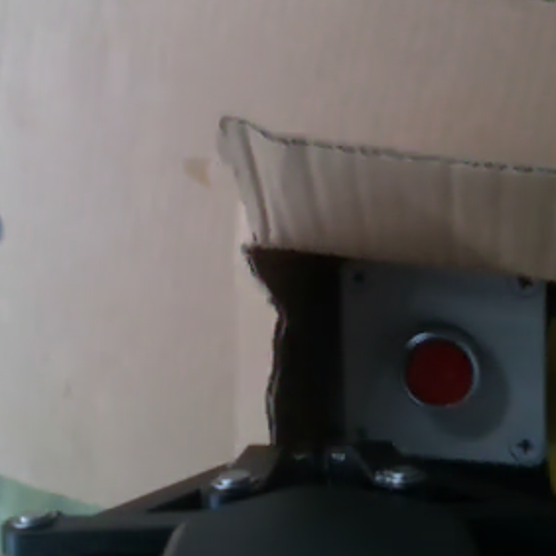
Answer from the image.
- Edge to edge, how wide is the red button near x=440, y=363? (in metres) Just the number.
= 0.022
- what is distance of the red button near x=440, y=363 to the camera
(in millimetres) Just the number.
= 294
